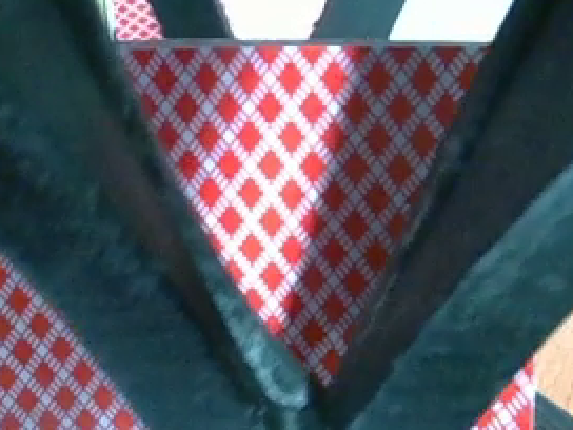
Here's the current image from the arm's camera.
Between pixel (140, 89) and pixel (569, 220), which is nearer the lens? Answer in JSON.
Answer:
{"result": "pixel (569, 220)"}
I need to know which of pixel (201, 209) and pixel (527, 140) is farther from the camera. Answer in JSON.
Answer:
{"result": "pixel (201, 209)"}
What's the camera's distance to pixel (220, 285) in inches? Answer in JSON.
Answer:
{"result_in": 2.7}
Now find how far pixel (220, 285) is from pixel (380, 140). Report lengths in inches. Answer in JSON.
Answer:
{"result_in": 0.8}
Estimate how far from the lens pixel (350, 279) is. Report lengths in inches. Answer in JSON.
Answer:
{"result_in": 3.0}
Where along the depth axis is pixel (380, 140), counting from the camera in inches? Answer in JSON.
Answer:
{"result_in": 2.9}
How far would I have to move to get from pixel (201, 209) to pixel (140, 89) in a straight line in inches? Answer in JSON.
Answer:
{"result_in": 0.5}
